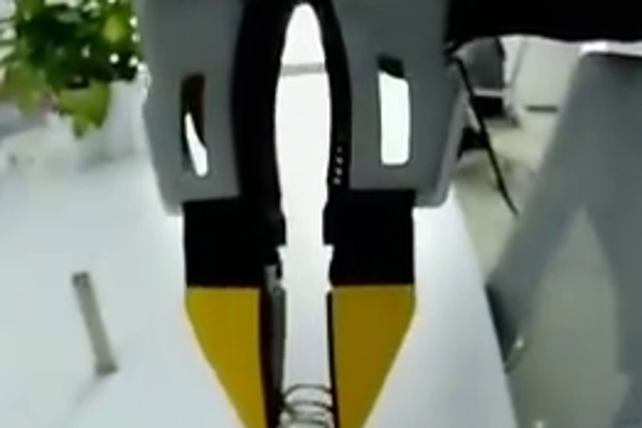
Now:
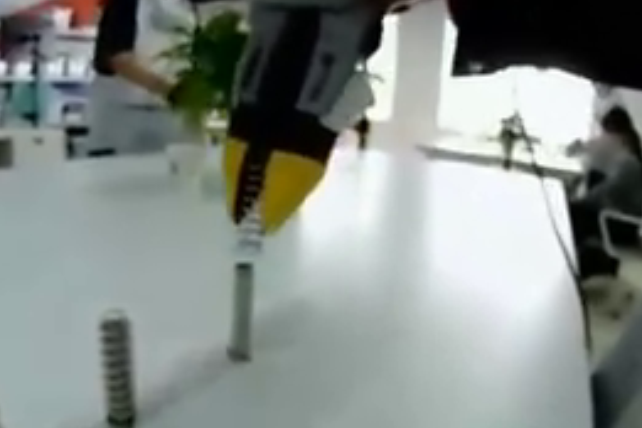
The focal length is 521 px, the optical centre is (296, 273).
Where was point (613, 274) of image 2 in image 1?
[485, 147]
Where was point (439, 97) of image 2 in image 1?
hidden
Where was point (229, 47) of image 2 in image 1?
[46, 24]
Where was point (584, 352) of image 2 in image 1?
[470, 261]
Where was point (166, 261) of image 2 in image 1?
[18, 273]
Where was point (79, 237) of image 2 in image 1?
out of view
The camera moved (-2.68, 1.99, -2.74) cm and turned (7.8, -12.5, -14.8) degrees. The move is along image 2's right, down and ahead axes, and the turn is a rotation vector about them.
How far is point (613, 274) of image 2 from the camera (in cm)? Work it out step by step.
In image 1: (485, 147)
Lens distortion: too large to triangulate
Depth by eye ~ 275.1 cm
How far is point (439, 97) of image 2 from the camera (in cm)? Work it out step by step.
In image 1: hidden, so can't triangulate
Depth by eye ~ 437.3 cm
